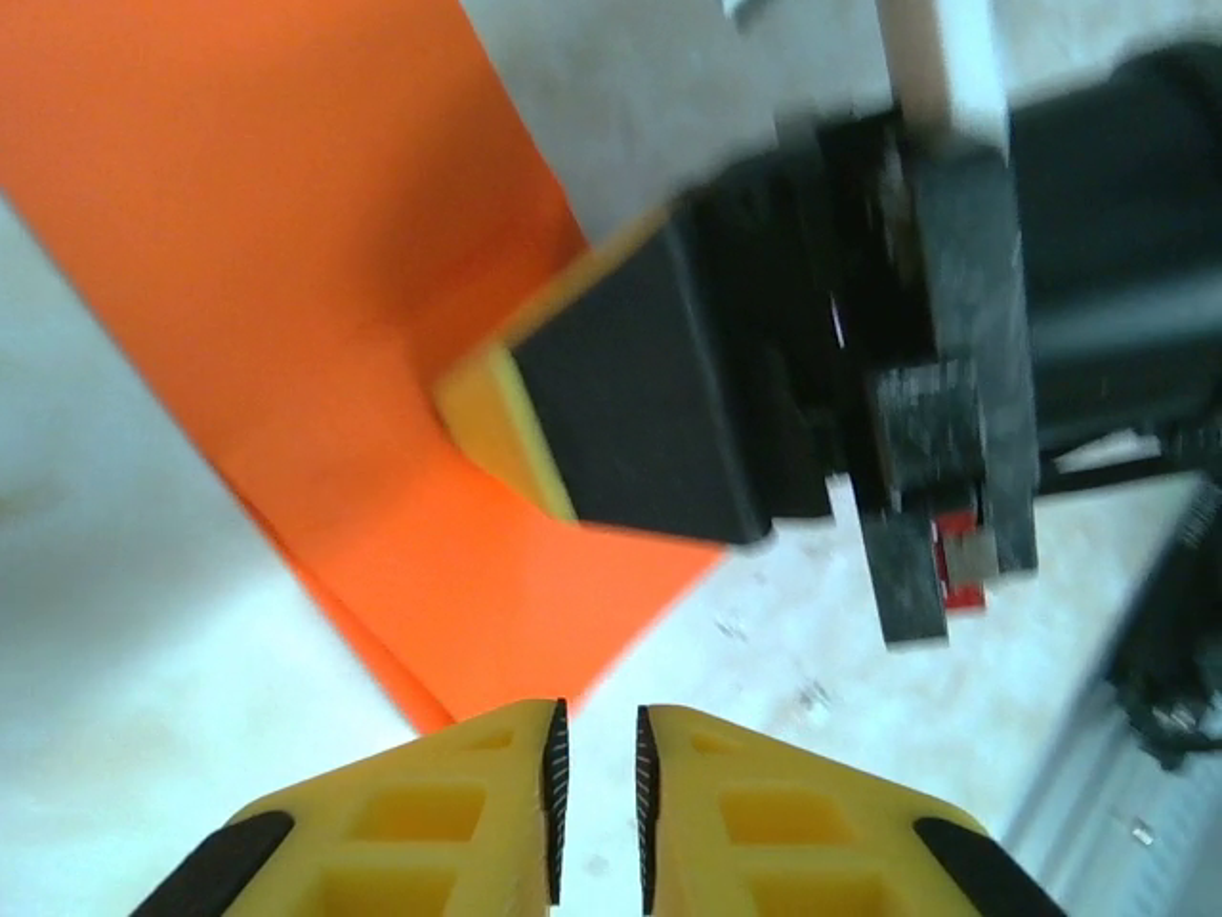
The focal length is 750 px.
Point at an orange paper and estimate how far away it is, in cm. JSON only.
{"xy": [294, 195], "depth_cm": 14.9}
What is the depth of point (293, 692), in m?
0.15
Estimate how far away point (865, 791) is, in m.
0.07
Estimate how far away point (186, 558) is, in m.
0.14
